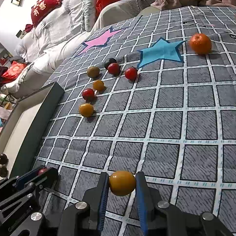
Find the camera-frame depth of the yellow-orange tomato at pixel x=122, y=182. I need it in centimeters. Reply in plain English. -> The camera depth at the yellow-orange tomato at pixel x=122, y=182 is 10.4 centimetres.
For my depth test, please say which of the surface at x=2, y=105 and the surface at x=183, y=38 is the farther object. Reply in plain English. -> Between the surface at x=183, y=38 and the surface at x=2, y=105, the one that lies farther from the camera is the surface at x=2, y=105.
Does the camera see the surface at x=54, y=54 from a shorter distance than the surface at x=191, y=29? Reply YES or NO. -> NO
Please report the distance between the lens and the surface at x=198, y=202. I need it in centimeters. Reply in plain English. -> The surface at x=198, y=202 lies at roughly 9.5 centimetres from the camera.
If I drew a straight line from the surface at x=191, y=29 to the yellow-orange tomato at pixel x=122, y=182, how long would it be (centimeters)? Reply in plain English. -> The surface at x=191, y=29 and the yellow-orange tomato at pixel x=122, y=182 sit about 35.5 centimetres from each other.
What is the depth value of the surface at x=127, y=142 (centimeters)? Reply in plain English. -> The photo places the surface at x=127, y=142 at a depth of 16.8 centimetres.
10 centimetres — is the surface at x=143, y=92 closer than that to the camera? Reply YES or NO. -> NO
